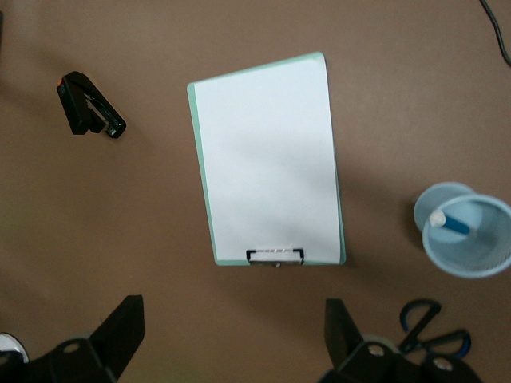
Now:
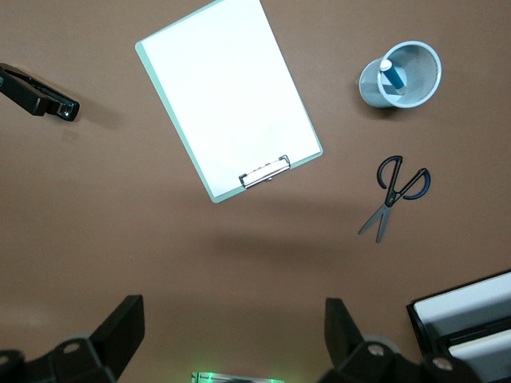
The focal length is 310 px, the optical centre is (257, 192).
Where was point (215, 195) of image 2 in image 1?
[219, 257]
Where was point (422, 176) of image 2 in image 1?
[460, 339]
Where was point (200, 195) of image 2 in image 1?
[205, 252]
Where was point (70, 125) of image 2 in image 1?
[114, 142]
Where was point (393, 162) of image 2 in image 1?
[426, 307]
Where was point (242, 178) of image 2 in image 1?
[249, 253]
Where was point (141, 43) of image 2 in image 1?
[194, 85]
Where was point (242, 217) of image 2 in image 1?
[238, 289]
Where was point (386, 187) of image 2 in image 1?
[407, 330]
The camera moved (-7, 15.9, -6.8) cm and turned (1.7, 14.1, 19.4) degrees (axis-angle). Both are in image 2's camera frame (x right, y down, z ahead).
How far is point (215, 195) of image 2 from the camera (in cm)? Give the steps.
In image 1: (219, 257)
Lens distortion: small
Corrected for the turn = (219, 257) rotated by (-1.7, -14.1, -19.4) degrees = (166, 293)
Disparity in y = 293 − 195 = 98 px
Pixels from centre = 293 − 192 = 101 px
Depth = (focal length × move down − pixels from centre × move ahead) / disparity = (310 × 15.9 − 101 × (-6.8)) / 98 = (4929 − (-686.8)) / 98 = 5615.8 / 98 = 57.3 cm
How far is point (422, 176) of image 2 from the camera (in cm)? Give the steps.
In image 1: (460, 339)
Lens distortion: small
Corrected for the turn = (460, 339) rotated by (-1.7, -14.1, -19.4) degrees = (400, 275)
Disparity in y = 275 − 176 = 99 px
Pixels from centre = 275 − 192 = 83 px
Depth = (focal length × move down − pixels from centre × move ahead) / disparity = (310 × 15.9 − 83 × (-6.8)) / 99 = (4929 − (-564.4)) / 99 = 5493.4 / 99 = 55.5 cm
